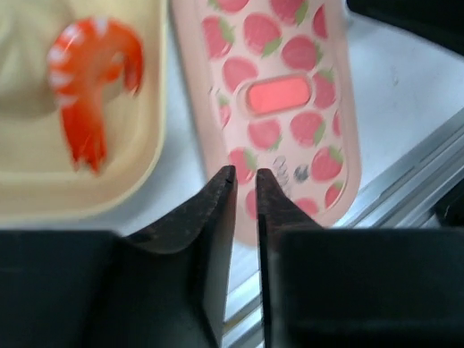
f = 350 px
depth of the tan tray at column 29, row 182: 174 mm
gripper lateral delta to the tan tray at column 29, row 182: Left: 109 mm
